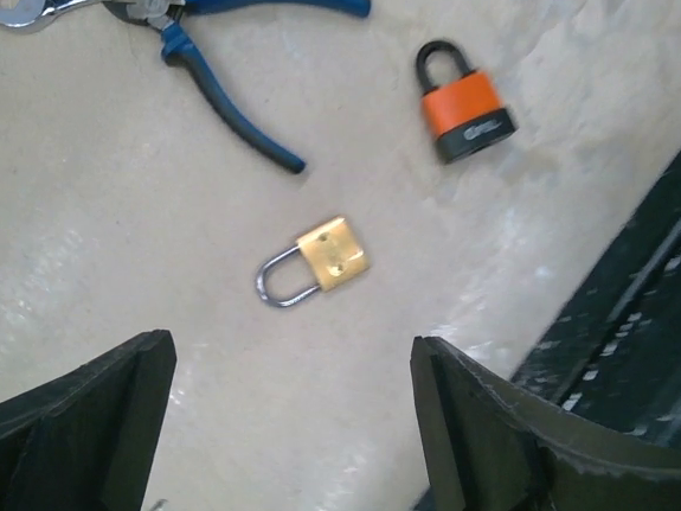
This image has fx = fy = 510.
**A person stands opposite the camera, facing it. Is 'reach right from the orange padlock at pixel [468, 117]' the right advice for getting the brass padlock at pixel [329, 248]?**
yes

**Viewing this image upside down (turned, not mirrored), which side of the brass padlock at pixel [329, 248] is the orange padlock at pixel [468, 117] on, right or left?**
left

**With scissors working up from the picture's bottom, which of the orange padlock at pixel [468, 117] or the brass padlock at pixel [329, 248] do they reach first?**
the brass padlock

**If the photo is revealed on screen with an upward wipe, which of the orange padlock at pixel [468, 117] or the brass padlock at pixel [329, 248] shows up first?**
the brass padlock

